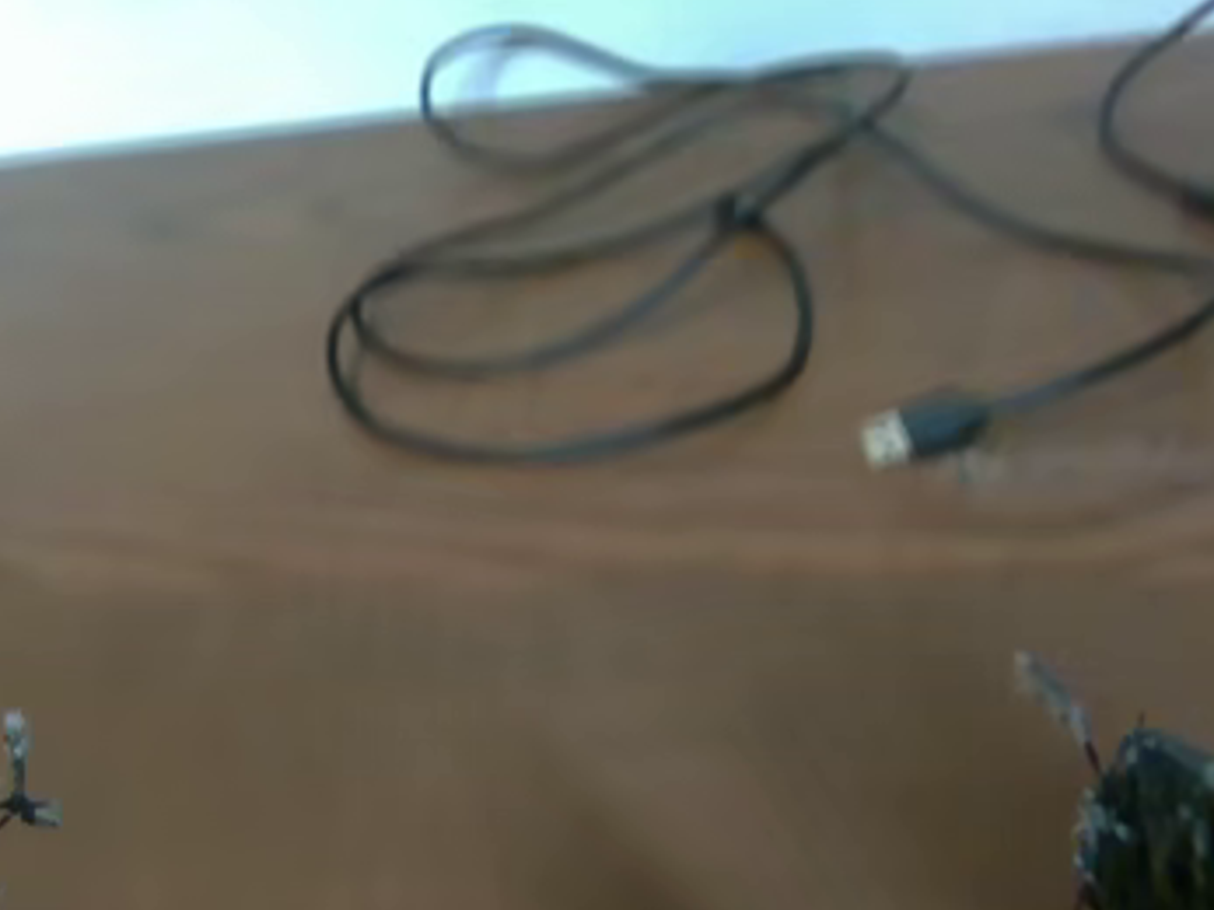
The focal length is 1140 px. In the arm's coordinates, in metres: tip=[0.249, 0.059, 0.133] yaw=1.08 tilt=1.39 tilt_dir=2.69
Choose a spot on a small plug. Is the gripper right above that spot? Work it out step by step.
Small plug: pixel (935, 425)
Going straight down, the gripper lands: below the picture
Error right in the picture ≈ 0.101 m
Error up in the picture ≈ 0.210 m
Picture right, in the arm's axes = (cos(yaw), sin(yaw)) = (cos(1.08), sin(1.08)) = (0.471, 0.882)
Picture up, in the arm's axes = (-sin(yaw), cos(yaw)) = (-0.882, 0.471)
Move = error right × picture right + error up × picture up = 0.101 × (0.471, 0.882) + 0.210 × (-0.882, 0.471) = (-0.138, 0.188) m
New position = tip + move = (0.249, 0.059) + (-0.138, 0.188) = (0.111, 0.247) m
Length of the move = √((-0.138)² + 0.188²) = 0.233 m
Lined up (within 0.02 m)? 0.233 ≥ 0.02, so no
